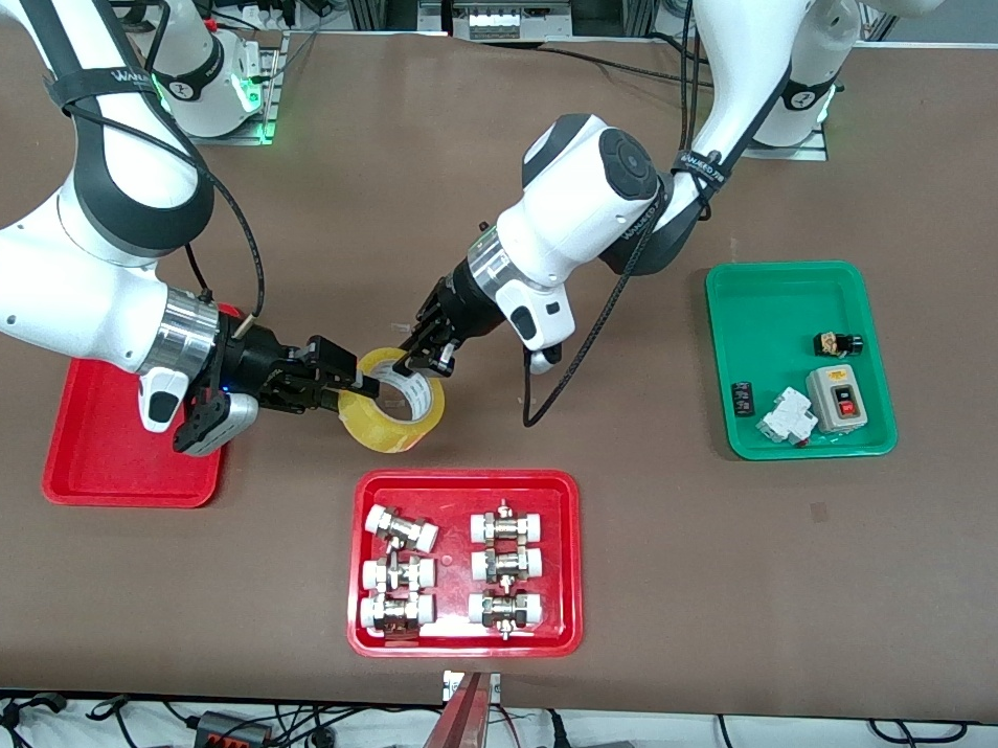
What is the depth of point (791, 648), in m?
0.98
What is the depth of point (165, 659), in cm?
97.9
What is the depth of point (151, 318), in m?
0.59
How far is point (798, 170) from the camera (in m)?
1.25
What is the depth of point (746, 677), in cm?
97.3
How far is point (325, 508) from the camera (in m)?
1.05
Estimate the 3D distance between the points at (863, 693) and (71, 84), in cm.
116.6
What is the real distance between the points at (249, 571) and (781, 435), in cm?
83.9
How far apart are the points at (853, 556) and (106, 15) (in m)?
1.13
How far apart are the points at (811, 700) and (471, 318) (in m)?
0.76
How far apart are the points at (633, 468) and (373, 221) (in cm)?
61.9
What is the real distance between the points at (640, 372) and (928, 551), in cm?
50.3
